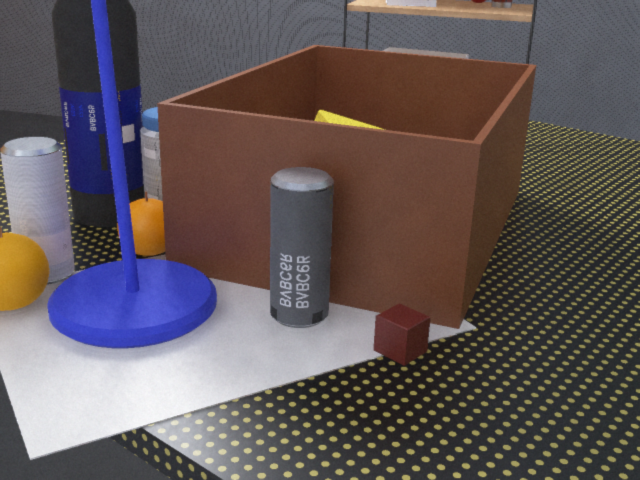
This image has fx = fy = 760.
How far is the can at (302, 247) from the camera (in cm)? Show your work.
Actual size ≈ 13.9 cm
Endpoints: (302, 167), (302, 327)
Size in pixels = 327 - 167 = 160 px
Distance from the camera = focal length · actual size / size in pixels = 760 · 13.9 / 160 = 66.0 cm
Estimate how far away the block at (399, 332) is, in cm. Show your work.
Actual size ≈ 4.8 cm
Endpoints: (375, 322), (427, 345)
Size in pixels = √((427 - 375)² + (345 - 322)²) = 57 px
Distance from the camera = focal length · actual size / size in pixels = 760 · 4.8 / 57 = 64.0 cm
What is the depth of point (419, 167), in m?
0.633
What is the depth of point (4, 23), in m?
4.275
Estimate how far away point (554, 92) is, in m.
3.611
